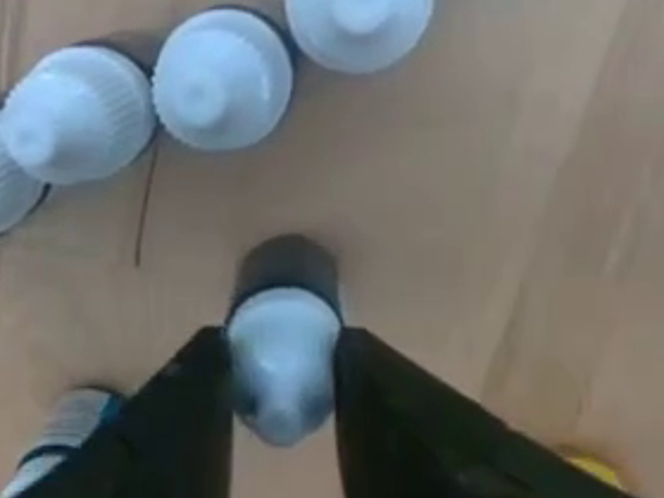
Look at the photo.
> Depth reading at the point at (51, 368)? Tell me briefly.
Estimated at 146mm.
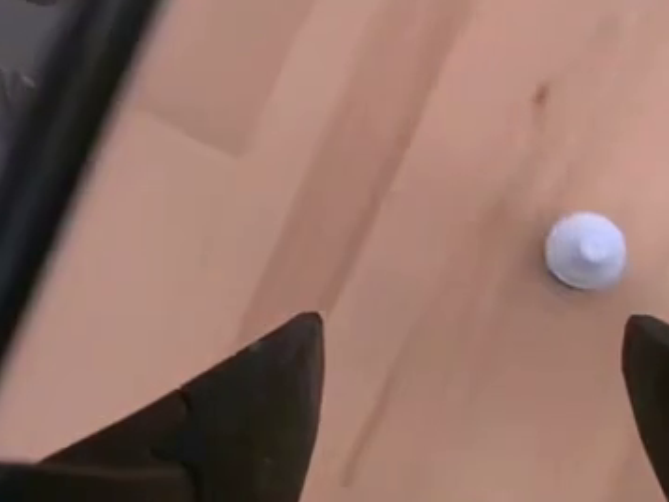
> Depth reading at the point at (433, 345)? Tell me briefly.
Estimated at 173mm.
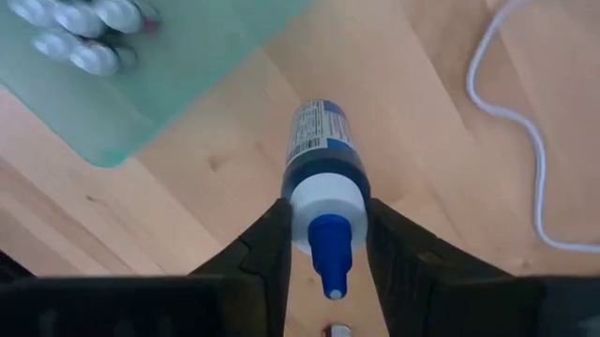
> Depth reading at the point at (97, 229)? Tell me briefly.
Estimated at 285mm.
